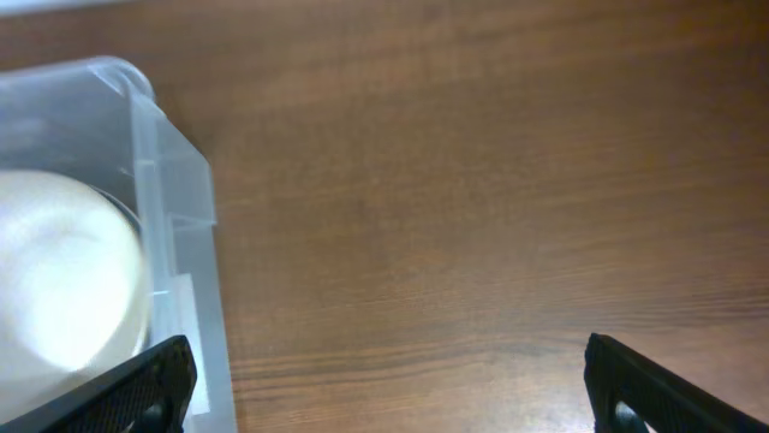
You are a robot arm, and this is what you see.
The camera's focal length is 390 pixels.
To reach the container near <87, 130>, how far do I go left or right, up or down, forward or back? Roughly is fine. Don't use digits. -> Left by twenty-three centimetres / up by one centimetre / forward by twenty-two centimetres.
